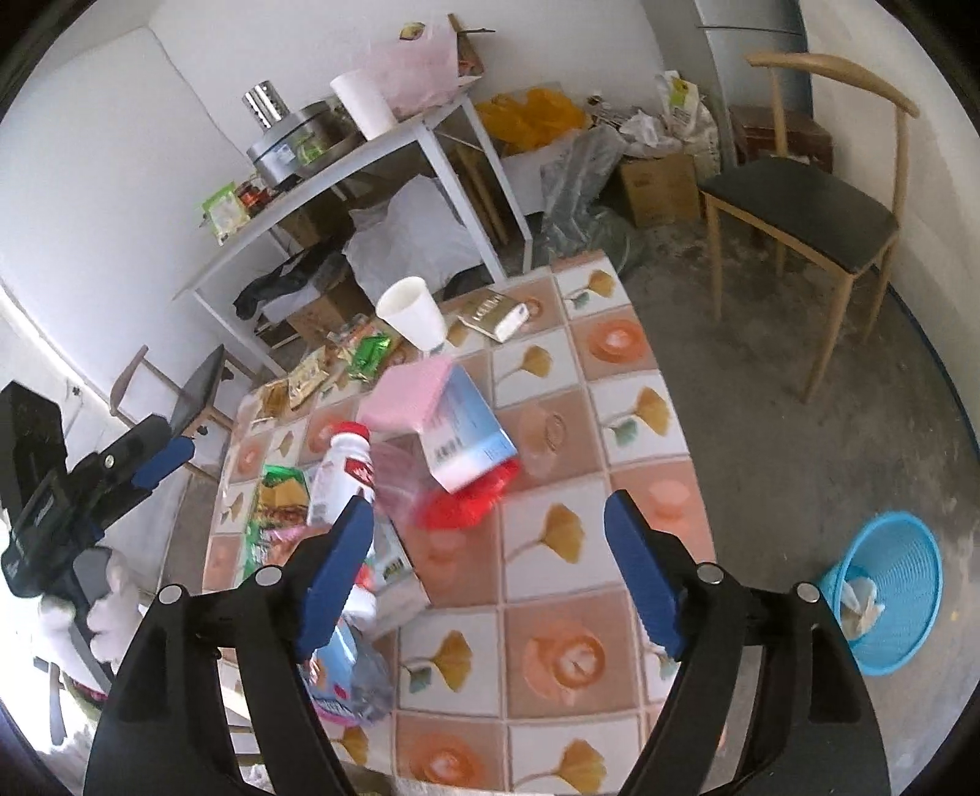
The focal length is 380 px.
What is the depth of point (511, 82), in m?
1.39
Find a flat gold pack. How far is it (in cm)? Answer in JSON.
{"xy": [496, 316], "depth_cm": 44.5}
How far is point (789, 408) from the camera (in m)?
0.67
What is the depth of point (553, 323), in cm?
43.9
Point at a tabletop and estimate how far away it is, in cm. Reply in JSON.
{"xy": [552, 648], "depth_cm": 23.2}
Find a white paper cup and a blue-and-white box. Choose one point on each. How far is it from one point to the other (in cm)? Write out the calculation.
White paper cup: at (413, 311), depth: about 44.5 cm
Blue-and-white box: at (465, 435), depth: about 32.8 cm
Offset across the image: about 15.6 cm
Depth offset = 44.5 - 32.8 = 11.7 cm
Total distance = sqrt(offset across the image^2 + depth offset^2) = sqrt(15.6^2 + 11.7^2) = 19.5 cm
